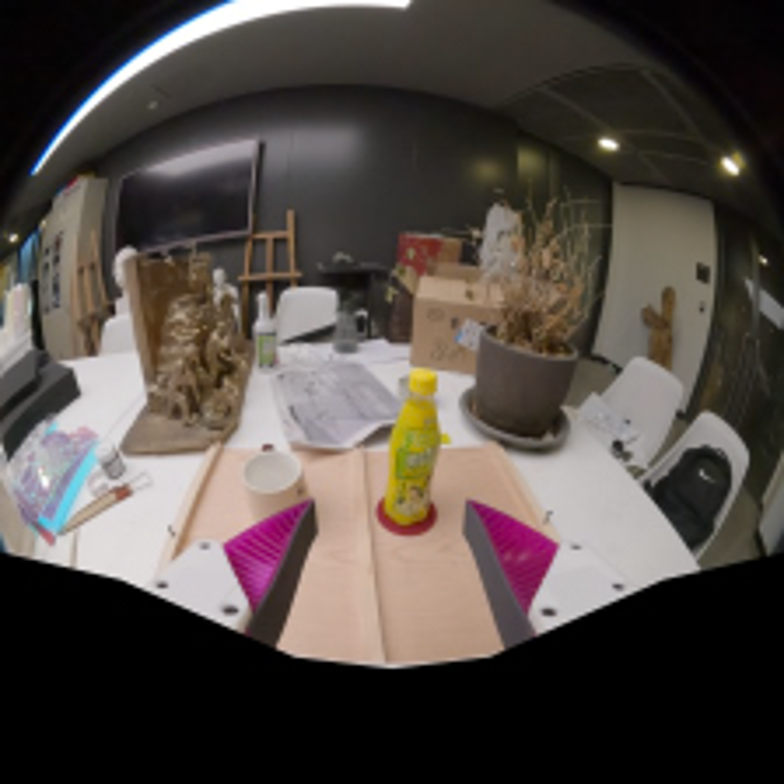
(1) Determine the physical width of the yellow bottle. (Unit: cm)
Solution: 5.0 cm.
